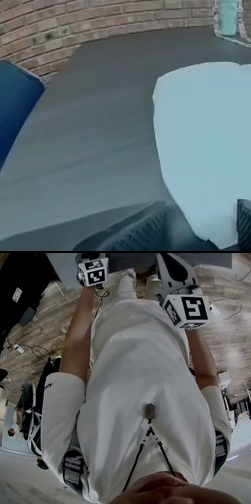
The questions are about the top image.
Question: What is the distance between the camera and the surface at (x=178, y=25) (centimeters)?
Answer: I'd say 101.3 centimeters.

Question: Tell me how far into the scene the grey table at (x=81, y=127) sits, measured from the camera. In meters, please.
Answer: Somewhere near 0.253 meters.

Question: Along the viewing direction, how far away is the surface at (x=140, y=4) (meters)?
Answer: Its depth is about 0.934 meters.

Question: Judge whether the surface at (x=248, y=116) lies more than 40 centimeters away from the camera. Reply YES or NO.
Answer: NO

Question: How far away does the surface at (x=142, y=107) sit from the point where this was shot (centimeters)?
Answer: The depth is 25.4 centimeters.

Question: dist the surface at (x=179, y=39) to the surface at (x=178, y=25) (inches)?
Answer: Just about 19.8 inches.

